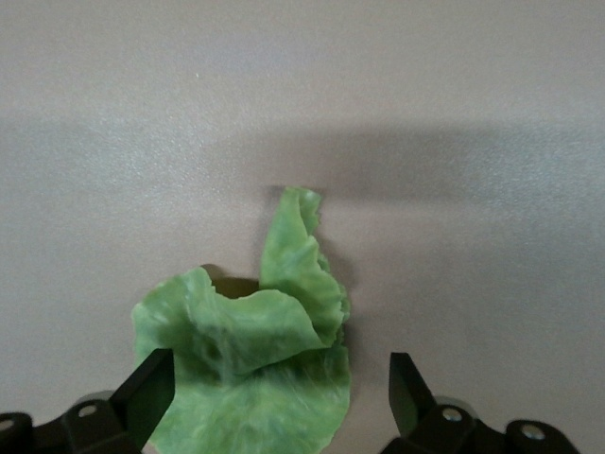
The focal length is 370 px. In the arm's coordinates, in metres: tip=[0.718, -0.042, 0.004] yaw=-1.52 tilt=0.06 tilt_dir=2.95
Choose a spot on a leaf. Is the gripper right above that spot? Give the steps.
Leaf: pixel (253, 359)
Going straight down, the gripper lands at: (282, 369)
Gap right in the image ~ -0.012 m
Gap up in the image ~ 0.010 m
Image right, in the arm's axes = (cos(yaw), sin(yaw)) = (cos(-1.52), sin(-1.52)) = (0.051, -0.999)
Image up, in the arm's axes = (-sin(yaw), cos(yaw)) = (0.999, 0.051)
Move = gap right * image right + gap up * image up = -0.012 * (0.051, -0.999) + 0.010 * (0.999, 0.051) = (0.009, 0.012) m
New position = tip + move = (0.718, -0.042) + (0.009, 0.012) = (0.727, -0.030) m
Distance to move = sqrt(0.009**2 + 0.012**2) = 0.015 m
Lined up (within 0.02 m)? 0.015 < 0.02, so yes
